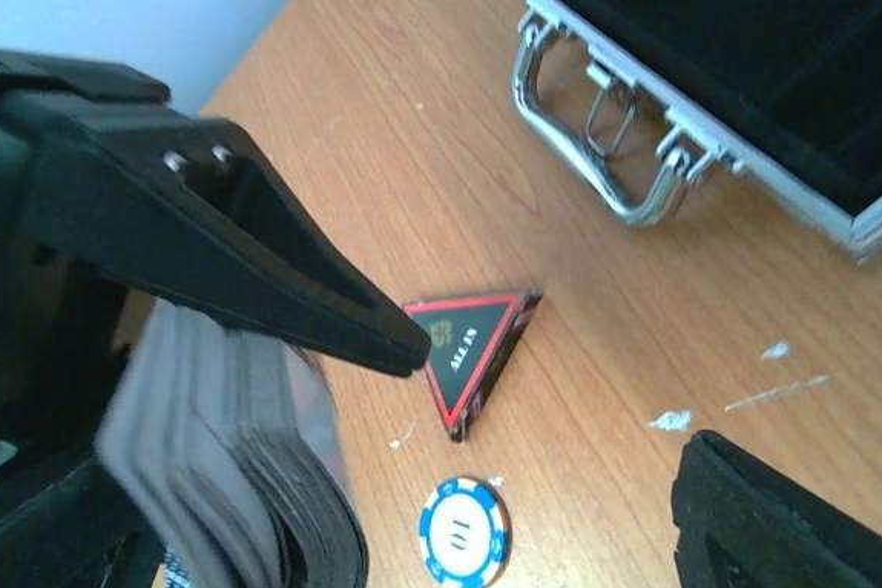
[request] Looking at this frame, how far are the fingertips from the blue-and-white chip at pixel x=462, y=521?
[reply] about 15.2 cm
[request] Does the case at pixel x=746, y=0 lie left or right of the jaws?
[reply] right
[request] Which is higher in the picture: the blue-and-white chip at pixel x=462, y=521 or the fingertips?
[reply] the fingertips
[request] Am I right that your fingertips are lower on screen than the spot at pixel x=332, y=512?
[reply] no
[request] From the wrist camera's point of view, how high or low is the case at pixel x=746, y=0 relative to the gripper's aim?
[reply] 5.1 cm up
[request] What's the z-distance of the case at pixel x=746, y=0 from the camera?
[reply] about 21.8 cm
